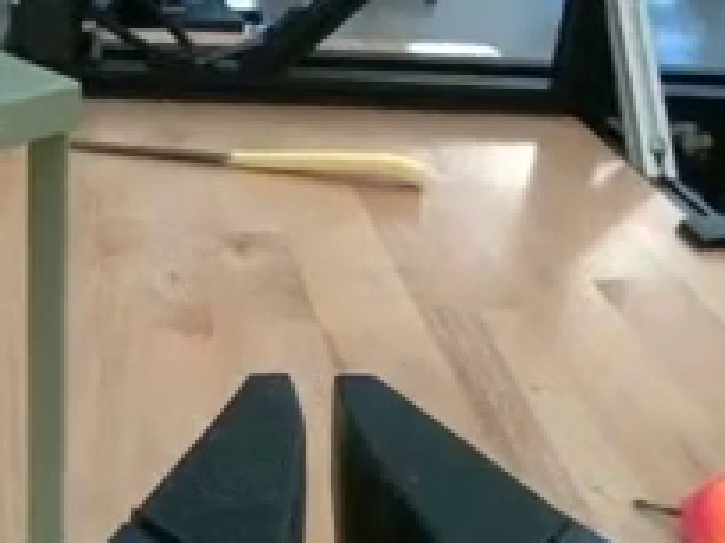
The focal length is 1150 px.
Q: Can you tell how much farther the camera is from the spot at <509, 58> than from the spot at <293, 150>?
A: My estimate is 17.2 cm.
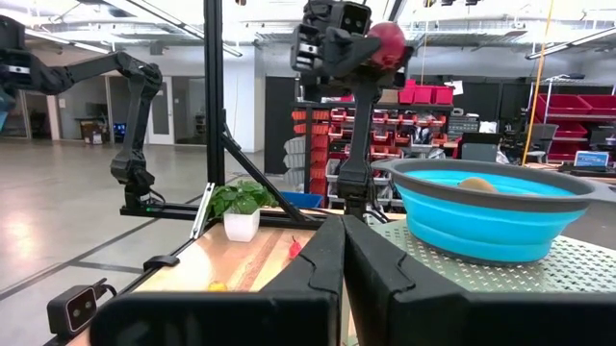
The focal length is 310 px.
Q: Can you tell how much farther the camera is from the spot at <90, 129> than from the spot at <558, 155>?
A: My estimate is 158.6 cm.
